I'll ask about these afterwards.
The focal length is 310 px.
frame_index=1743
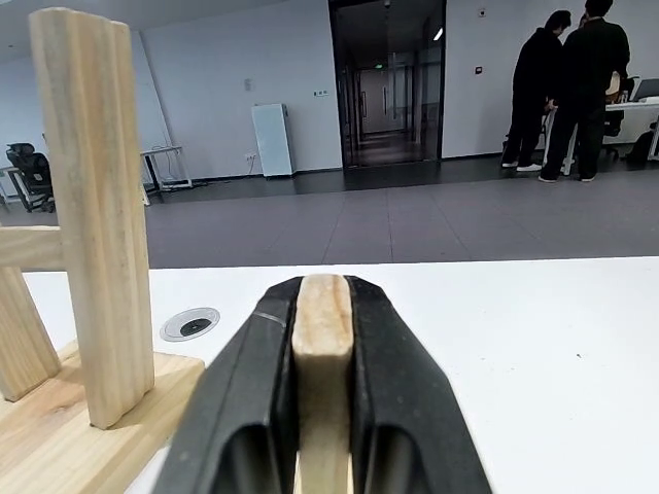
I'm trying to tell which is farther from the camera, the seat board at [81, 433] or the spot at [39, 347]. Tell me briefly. the spot at [39, 347]
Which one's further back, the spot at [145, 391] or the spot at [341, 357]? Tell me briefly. The spot at [145, 391] is the farther one.
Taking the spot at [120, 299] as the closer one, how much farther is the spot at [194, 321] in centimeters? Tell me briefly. 14.2 cm more distance.
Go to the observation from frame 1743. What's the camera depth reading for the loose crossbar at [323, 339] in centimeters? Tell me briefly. 6.4 cm.
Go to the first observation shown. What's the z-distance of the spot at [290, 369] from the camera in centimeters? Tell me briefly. The camera is 6.1 cm from the spot at [290, 369].
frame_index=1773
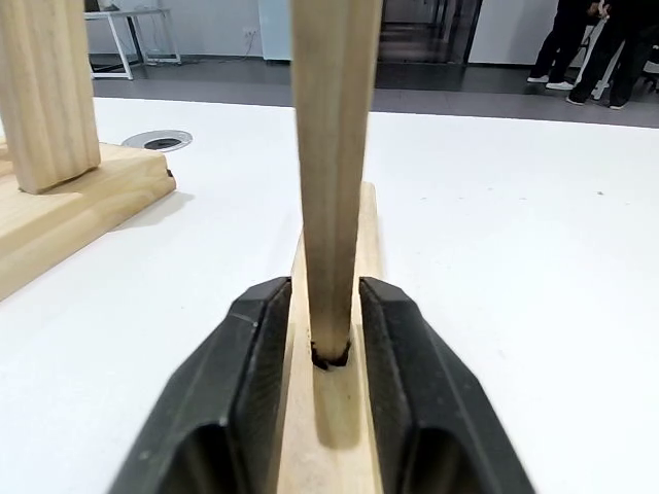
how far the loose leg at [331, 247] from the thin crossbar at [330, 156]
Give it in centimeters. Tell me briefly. Looks like 2.2 cm.
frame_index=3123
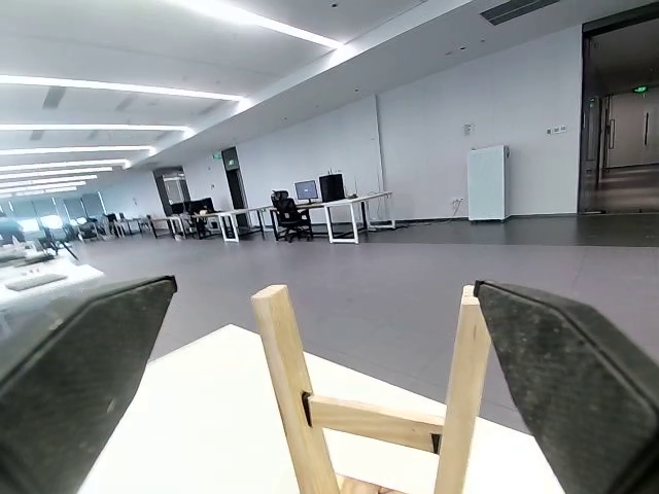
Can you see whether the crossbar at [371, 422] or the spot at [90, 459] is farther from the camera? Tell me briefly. The crossbar at [371, 422] is the more distant one.
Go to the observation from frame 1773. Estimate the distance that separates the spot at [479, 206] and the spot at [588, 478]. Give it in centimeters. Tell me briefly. approx 14.6 cm
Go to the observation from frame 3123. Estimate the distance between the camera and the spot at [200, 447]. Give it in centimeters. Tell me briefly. 40.4 cm from the camera.
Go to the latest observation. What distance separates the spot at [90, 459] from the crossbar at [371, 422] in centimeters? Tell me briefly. About 14.5 cm, straight-line.
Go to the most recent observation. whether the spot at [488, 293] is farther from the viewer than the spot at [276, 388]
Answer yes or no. No
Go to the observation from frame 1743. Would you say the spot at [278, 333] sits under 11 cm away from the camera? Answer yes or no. Yes
